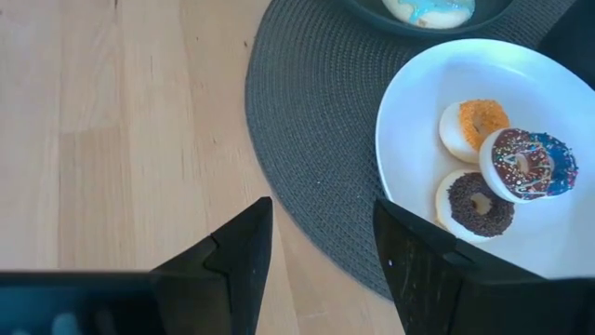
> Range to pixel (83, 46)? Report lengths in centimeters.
The depth is 23.7 centimeters.
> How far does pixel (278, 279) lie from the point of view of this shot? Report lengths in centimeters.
It's roughly 19.5 centimeters from the lens.
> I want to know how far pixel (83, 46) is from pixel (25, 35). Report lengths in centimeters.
The distance is about 4.5 centimeters.
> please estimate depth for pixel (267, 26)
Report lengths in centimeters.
Roughly 25.8 centimeters from the viewpoint.
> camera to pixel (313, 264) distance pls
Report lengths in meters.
It's about 0.200 meters away.
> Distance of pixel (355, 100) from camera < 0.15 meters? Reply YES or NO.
NO
